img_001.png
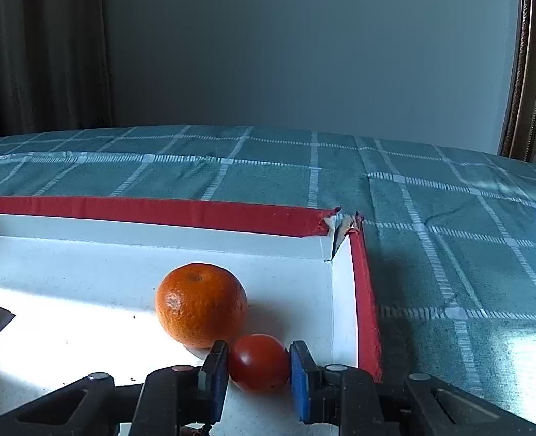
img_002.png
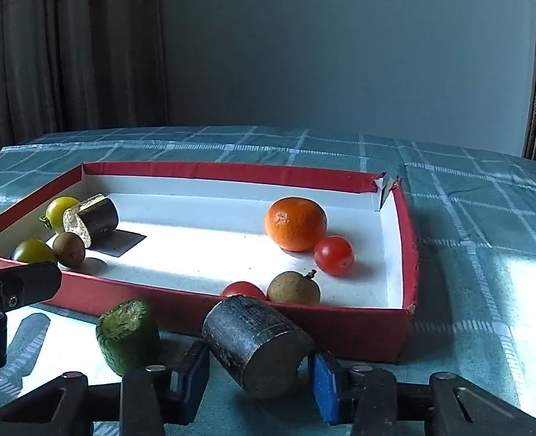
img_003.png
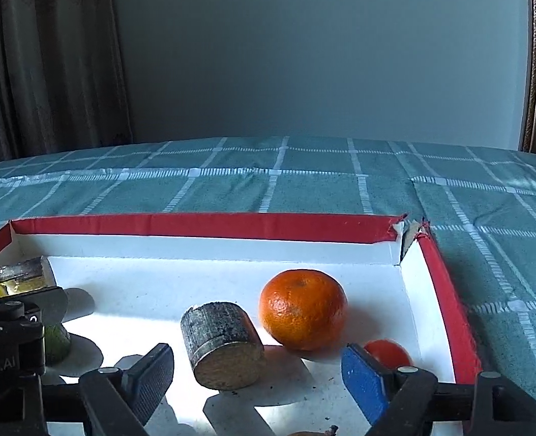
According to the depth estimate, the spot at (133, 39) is 112.9 centimetres from the camera.
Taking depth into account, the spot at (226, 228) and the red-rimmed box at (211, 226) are 1.0 centimetres apart.
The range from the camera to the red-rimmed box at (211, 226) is 25.5 centimetres.
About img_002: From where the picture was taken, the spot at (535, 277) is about 24.1 centimetres away.
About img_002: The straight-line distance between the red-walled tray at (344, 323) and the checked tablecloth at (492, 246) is 19.3 centimetres.
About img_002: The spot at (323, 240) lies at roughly 25.2 centimetres from the camera.
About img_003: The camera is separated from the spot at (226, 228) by 25.4 centimetres.
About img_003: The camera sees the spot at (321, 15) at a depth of 91.2 centimetres.
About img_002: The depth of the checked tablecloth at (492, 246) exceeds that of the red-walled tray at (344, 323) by 11.3 centimetres.
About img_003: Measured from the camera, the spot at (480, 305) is 20.7 centimetres away.
